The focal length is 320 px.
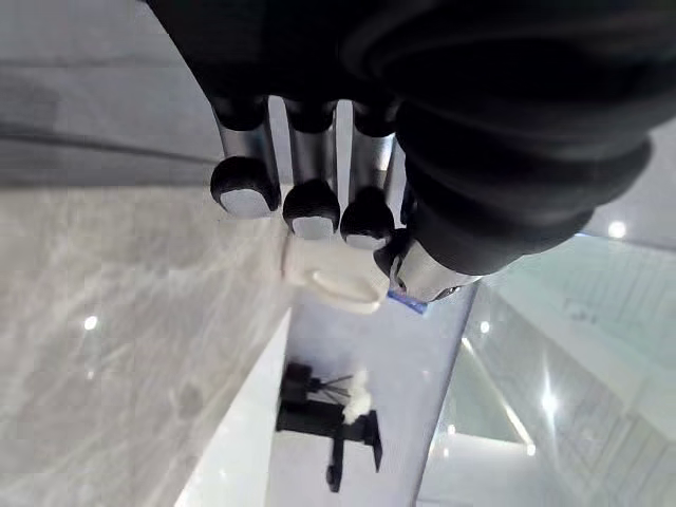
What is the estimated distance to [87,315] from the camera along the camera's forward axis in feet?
0.210

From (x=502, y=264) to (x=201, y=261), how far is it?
10.1 cm

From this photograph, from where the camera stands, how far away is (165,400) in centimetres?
11.1

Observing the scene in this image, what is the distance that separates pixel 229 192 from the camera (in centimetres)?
9.7

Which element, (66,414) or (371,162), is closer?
(66,414)

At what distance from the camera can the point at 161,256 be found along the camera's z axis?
0.090 m

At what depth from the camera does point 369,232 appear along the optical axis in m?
0.107

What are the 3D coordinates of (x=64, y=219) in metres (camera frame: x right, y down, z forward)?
(-0.047, -0.007, 0.052)

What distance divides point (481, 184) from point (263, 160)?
7.4cm

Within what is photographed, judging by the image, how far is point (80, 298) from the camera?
2.41 inches

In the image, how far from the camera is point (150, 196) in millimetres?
79

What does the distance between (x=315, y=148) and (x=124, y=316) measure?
0.079 m

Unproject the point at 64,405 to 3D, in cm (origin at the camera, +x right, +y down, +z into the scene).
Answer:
(-5.6, 2.8, 6.1)

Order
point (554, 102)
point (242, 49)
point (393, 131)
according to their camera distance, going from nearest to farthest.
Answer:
point (554, 102) → point (242, 49) → point (393, 131)

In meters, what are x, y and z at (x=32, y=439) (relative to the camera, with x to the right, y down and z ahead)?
(-0.057, 0.032, 0.055)

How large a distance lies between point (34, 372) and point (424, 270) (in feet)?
0.298

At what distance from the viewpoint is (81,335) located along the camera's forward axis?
6.3 cm

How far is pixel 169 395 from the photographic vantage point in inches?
4.47

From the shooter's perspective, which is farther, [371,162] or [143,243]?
[371,162]

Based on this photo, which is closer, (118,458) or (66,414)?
(66,414)

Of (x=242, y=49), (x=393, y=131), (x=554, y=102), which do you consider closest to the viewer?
(x=554, y=102)

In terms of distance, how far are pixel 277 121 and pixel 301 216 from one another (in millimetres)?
414
